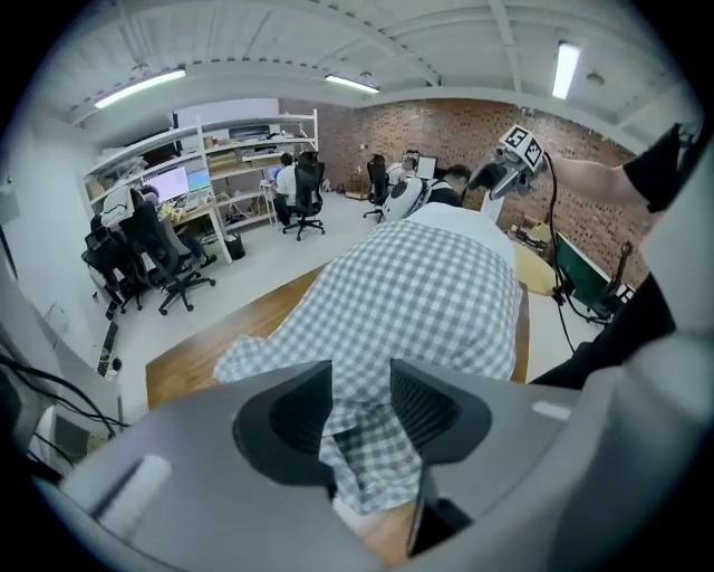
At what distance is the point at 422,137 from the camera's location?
2641mm

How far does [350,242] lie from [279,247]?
92.7 cm

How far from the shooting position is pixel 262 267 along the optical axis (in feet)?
5.463

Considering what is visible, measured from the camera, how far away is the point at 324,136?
4.206 metres

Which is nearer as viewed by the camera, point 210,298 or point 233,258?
point 210,298

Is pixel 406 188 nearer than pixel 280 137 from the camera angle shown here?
Yes

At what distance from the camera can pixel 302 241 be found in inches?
84.24

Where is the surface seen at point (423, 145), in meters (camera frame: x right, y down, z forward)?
(1.298, -2.700, 2.709)

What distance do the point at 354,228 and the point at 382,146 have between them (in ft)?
8.179

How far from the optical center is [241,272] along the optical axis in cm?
158.3

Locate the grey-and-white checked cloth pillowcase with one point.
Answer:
(424,289)

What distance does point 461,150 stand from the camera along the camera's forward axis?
7.607 ft

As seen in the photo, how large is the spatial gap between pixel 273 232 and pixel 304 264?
3.557 feet

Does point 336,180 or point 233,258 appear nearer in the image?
point 233,258

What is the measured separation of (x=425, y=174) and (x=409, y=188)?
2268 millimetres

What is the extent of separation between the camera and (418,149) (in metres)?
2.797

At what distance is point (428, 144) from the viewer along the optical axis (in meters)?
2.632

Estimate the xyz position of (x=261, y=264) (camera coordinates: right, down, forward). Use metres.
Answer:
(-1.080, -0.178, 1.710)
